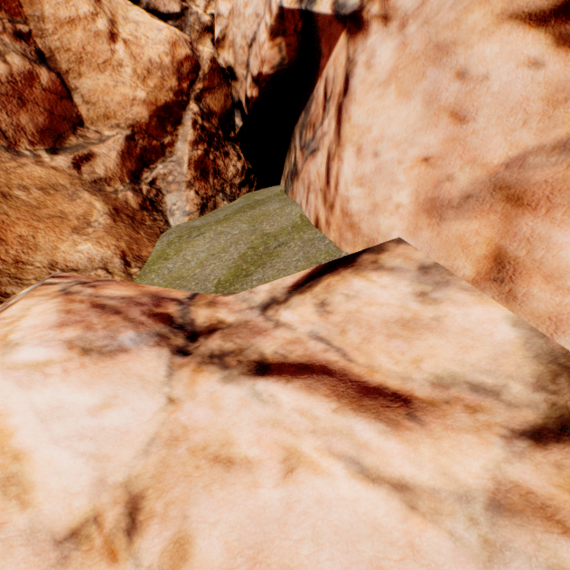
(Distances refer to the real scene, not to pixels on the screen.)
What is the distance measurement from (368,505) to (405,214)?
364 cm

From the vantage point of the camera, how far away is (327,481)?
6.96ft

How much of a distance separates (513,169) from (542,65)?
3.08ft

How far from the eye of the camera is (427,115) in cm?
390

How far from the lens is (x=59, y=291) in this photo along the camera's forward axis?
15.2 ft

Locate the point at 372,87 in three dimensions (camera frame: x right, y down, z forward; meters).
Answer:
(1.48, -3.33, 4.87)

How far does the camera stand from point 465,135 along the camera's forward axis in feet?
11.3

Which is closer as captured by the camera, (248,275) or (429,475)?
(429,475)

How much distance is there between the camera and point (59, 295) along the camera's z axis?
4.46 metres

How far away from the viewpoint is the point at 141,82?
8.07 meters

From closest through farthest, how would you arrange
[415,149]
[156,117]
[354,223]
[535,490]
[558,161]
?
[535,490] < [558,161] < [415,149] < [354,223] < [156,117]

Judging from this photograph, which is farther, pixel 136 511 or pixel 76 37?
pixel 76 37

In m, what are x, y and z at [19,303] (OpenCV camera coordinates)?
(-3.83, 0.26, 4.15)

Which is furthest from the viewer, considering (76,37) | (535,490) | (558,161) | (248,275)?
(76,37)

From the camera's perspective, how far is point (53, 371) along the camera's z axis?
2.90 metres

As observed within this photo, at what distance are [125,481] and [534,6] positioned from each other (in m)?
5.73

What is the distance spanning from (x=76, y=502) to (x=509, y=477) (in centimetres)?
317

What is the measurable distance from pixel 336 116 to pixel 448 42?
2.64 m

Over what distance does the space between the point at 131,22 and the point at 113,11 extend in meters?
0.44

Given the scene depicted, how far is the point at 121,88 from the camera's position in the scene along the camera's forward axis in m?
7.95

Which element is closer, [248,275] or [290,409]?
[290,409]

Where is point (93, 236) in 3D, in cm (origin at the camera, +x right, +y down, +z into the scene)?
(-467, -119, 702)

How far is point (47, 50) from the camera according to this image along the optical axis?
695 cm
